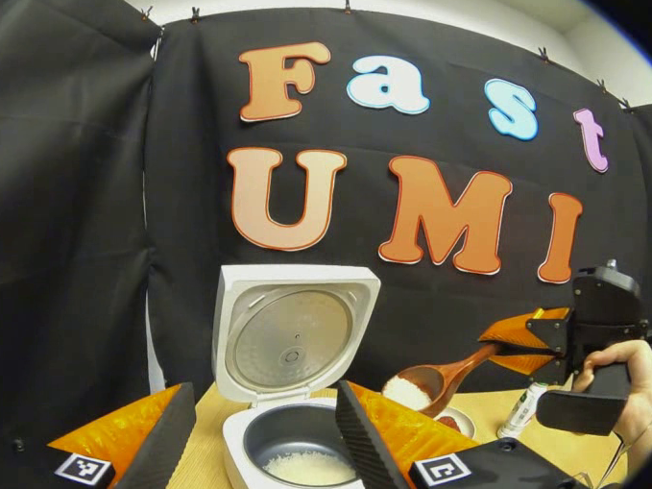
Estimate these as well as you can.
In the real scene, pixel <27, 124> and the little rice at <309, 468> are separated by 38.4 inches, point to point.
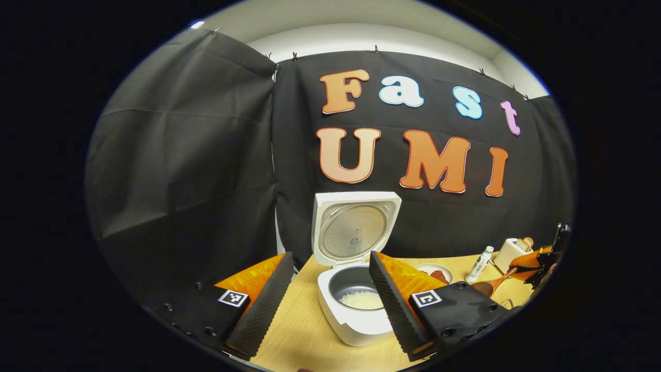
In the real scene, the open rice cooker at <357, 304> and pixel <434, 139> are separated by 33.8 inches, point to point.
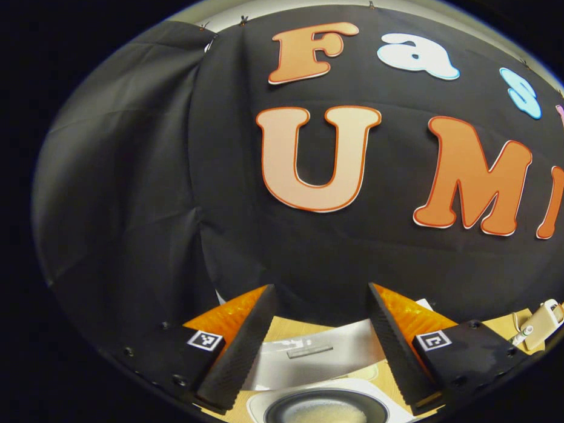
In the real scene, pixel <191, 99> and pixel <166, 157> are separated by 10.8 inches, point to point.
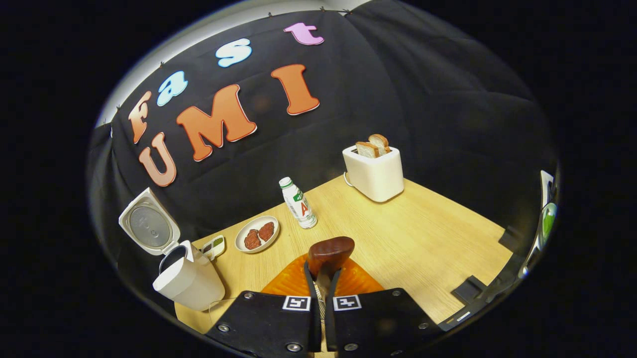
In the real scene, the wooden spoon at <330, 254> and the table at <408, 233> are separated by 12.8 inches, point to point.
